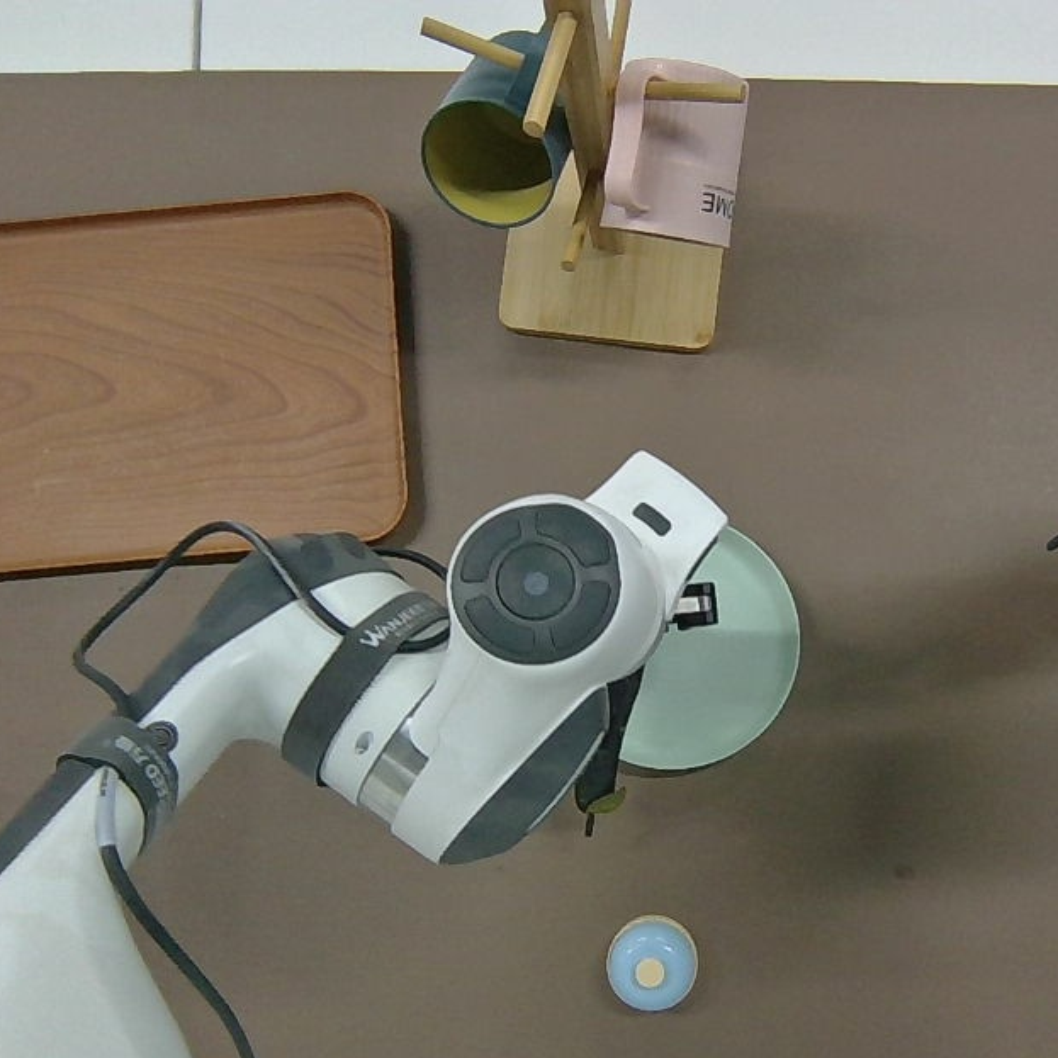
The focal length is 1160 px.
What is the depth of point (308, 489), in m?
0.849
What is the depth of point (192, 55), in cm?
88.6
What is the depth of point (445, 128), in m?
0.711
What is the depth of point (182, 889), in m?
0.827
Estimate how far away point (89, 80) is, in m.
0.885
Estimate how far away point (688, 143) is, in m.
0.678
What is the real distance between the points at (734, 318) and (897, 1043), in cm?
54.2
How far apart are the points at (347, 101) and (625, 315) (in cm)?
27.2
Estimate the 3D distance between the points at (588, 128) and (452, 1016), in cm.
60.0
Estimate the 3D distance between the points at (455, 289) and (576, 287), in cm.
9.2
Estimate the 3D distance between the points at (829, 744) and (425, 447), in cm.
37.0
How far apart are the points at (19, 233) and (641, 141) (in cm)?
52.0
